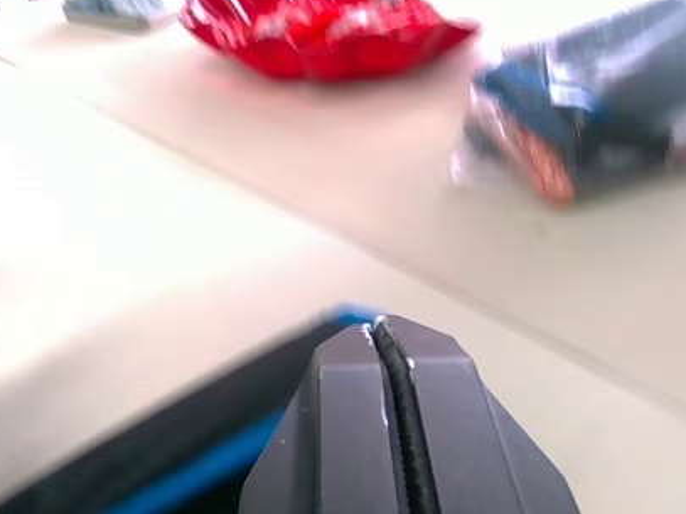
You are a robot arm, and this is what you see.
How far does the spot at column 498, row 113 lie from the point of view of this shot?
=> 34.2 centimetres
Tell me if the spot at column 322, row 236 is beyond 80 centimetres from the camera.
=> nope
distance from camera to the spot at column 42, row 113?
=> 50.4 centimetres
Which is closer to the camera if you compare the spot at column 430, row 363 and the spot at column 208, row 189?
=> the spot at column 430, row 363
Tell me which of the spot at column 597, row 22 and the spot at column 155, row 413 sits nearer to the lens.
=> the spot at column 155, row 413
